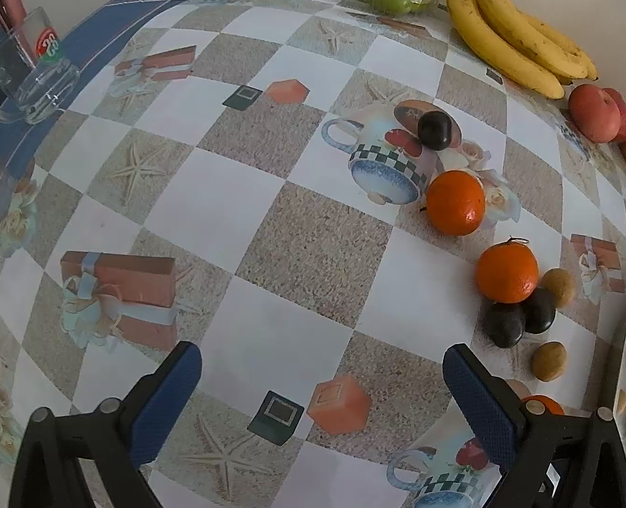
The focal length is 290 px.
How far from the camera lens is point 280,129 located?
0.577 feet

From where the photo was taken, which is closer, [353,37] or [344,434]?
[344,434]

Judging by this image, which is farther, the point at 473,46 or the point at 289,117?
the point at 473,46

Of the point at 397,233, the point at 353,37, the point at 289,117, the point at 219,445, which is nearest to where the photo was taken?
the point at 219,445

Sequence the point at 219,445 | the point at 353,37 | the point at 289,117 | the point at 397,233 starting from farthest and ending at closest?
the point at 353,37 > the point at 289,117 > the point at 397,233 > the point at 219,445

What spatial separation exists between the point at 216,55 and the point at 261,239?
177mm

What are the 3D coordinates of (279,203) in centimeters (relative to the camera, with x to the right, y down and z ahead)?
(-1.8, -2.8, 16.0)

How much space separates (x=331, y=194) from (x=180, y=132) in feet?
0.373

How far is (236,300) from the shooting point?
143mm

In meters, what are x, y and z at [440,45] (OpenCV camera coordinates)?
(0.129, -0.216, 0.221)

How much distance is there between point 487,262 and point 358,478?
0.132 metres

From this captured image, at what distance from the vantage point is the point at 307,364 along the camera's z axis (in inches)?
5.32

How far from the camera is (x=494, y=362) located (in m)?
0.138

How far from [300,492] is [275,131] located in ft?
0.694

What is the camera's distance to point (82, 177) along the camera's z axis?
16.1 cm

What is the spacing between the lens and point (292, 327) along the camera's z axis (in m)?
0.140

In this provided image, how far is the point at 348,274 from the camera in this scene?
0.150 meters

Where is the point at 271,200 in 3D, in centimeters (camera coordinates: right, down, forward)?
(-2.3, -3.0, 16.0)

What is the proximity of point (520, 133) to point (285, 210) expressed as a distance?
0.694ft

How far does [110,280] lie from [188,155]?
3.58 inches

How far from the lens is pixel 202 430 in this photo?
121 mm

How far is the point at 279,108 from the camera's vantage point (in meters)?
0.182
